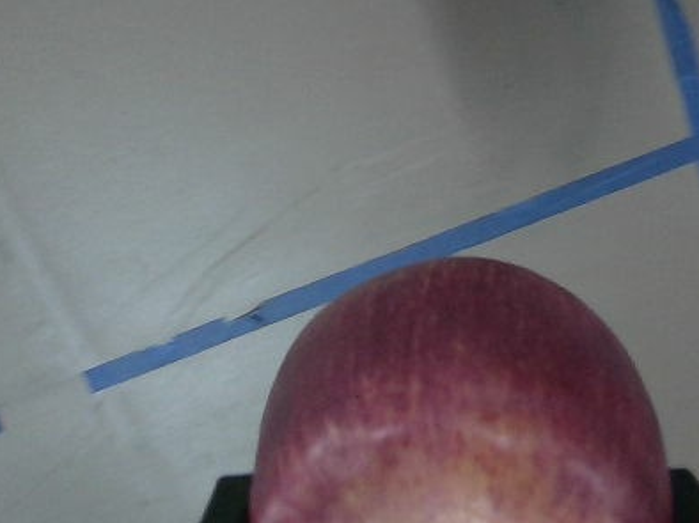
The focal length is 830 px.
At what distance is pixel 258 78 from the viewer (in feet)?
0.93

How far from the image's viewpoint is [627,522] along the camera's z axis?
0.12m

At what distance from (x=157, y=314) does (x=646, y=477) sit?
0.22 meters

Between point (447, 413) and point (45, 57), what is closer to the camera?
point (447, 413)

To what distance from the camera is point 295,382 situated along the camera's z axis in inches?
5.52

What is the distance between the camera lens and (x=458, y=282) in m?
0.15

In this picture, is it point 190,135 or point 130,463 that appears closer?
point 190,135

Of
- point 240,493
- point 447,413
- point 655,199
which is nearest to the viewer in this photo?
point 447,413

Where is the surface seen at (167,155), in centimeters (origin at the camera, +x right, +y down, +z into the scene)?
(-6.4, -3.8, 29.4)

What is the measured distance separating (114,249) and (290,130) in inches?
3.09

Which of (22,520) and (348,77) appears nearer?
(348,77)

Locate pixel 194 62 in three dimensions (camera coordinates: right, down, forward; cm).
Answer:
(-5.3, -6.8, 28.1)

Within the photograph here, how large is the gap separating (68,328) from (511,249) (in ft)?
0.56

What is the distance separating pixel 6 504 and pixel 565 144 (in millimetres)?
264

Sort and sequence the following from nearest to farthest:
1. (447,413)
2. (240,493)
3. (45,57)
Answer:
(447,413) < (240,493) < (45,57)

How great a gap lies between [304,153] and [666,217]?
138 mm

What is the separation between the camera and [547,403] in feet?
0.41

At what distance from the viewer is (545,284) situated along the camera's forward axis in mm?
155

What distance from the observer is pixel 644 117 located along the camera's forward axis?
0.956 feet

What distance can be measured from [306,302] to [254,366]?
3.4cm

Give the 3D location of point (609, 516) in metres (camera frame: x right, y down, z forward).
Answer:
(0.038, 0.037, 0.121)

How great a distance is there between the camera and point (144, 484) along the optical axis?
345 millimetres

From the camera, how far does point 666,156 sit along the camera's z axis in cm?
29.7
